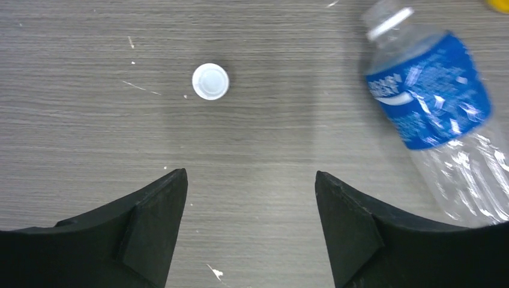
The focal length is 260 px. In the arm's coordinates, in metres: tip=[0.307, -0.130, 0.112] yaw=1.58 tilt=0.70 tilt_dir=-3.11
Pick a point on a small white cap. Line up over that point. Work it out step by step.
Small white cap: pixel (210, 81)
Where the gripper would land: (252, 146)
Offset right in the picture ≈ -0.035 m
Offset up in the picture ≈ 0.059 m
Picture right, in the arm's axes = (cos(yaw), sin(yaw)) = (cos(1.58), sin(1.58)) = (-0.009, 1.000)
Picture up, in the arm's axes = (-sin(yaw), cos(yaw)) = (-1.000, -0.009)
Move = offset right × picture right + offset up × picture up = -0.035 × (-0.009, 1.000) + 0.059 × (-1.000, -0.009) = (-0.059, -0.036) m
Goal = tip + move = (0.307, -0.130) + (-0.059, -0.036) = (0.248, -0.166) m
Distance to move = √((-0.059)² + (-0.036)²) = 0.069 m
Lined up to begin with (within 0.02 m)? 0.069 ≥ 0.02, so no
